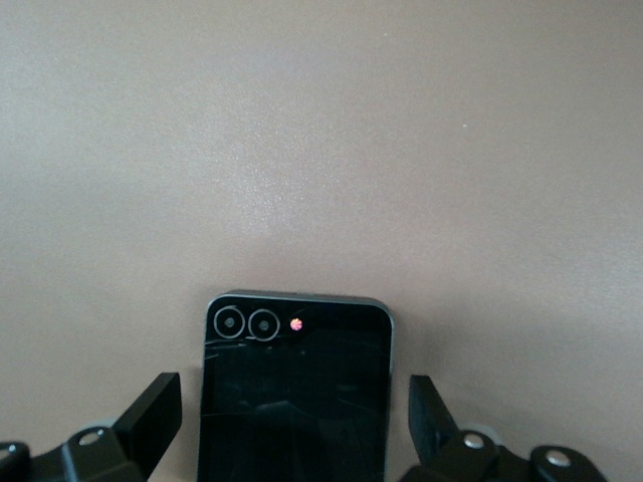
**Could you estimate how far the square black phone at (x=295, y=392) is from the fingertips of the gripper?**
Close to 13 millimetres.

